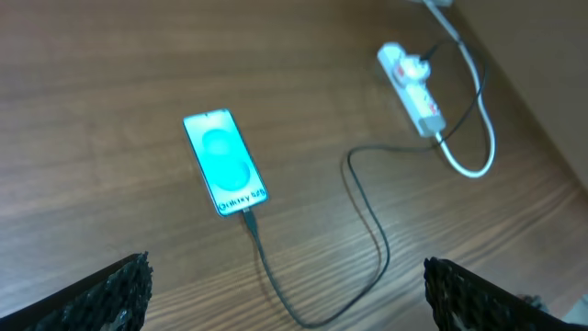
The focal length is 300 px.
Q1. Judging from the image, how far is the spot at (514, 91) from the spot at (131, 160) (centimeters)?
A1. Just about 89.0cm.

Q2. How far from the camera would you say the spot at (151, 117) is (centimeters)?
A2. 39.3cm.

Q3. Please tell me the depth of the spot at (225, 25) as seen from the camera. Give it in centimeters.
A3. Its depth is about 50.6cm.

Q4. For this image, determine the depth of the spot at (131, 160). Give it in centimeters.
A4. Depth: 36.2cm.

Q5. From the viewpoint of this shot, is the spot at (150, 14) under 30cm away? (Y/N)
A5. N

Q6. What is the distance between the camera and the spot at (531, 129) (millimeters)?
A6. It's roughly 722mm from the lens.

